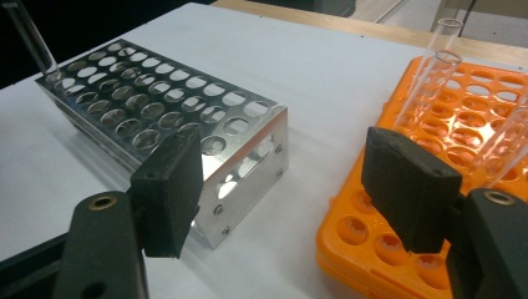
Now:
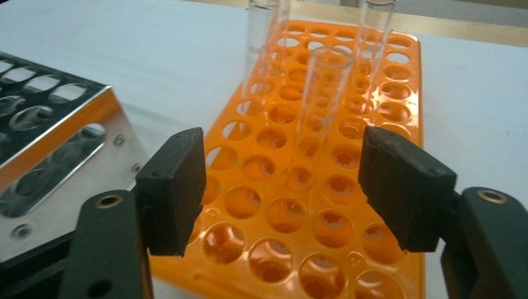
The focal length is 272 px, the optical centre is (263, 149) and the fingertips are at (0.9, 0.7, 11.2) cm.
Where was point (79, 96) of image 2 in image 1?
[266, 112]
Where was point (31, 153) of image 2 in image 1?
[240, 152]
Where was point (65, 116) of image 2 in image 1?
[260, 127]
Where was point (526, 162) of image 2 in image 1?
out of view
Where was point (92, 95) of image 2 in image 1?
[275, 112]
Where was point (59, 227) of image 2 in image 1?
[233, 210]
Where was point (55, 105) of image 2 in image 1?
[251, 117]
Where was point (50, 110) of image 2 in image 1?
[247, 120]
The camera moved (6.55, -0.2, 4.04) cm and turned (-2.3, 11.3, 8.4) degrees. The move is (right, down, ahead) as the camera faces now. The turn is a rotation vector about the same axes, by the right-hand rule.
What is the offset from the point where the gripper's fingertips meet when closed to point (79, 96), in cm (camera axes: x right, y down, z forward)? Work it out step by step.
Match in image 1: (266, 112)
Lens distortion: small
Corrected for the turn = (266, 112) rotated by (2.3, -11.3, -8.4) degrees = (205, 104)
Shift in x = 205 - 79 = 126 px
Pixels from centre = 205 - 263 = -58 px
Depth = (focal length * move right - pixels from centre * move ahead) / shift = (272 * 6.55 - (-58) * 4.04) / 126 = (1781.6 - (-234.32)) / 126 = 2015.92 / 126 = 16.0 cm
Right of the camera ≈ -11.0 cm
Down from the camera ≈ -3.1 cm
Offset = (right, down, depth) - fingertips = (-11.0, -3.1, 16.0) - (0.9, 0.7, 11.2) = (-11.9, -3.8, 4.8) cm
Between the fingers? no
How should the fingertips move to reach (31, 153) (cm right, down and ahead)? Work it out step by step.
Match in image 1: (240, 152)
Lens distortion: small
Corrected for the turn = (240, 152) rotated by (2.3, -11.3, -8.4) degrees = (184, 148)
Shift in x = 184 - 31 = 153 px
Pixels from centre = 184 - 263 = -79 px
Depth = (focal length * move right - pixels from centre * move ahead) / shift = (272 * 6.55 - (-79) * 4.04) / 153 = (1781.6 - (-319.16)) / 153 = 2100.76 / 153 = 13.7 cm
Right of the camera = (x - centre x) * depth / focal length = (31 - 263) * 13.7 / 272 = -11.7 cm
Down from the camera = (y - centre y) * depth / focal length = (153 - 149) * 13.7 / 272 = 0.2 cm
Offset = (right, down, depth) - fingertips = (-11.7, 0.2, 13.7) - (0.9, 0.7, 11.2) = (-12.6, -0.5, 2.5) cm
Between the fingers? no
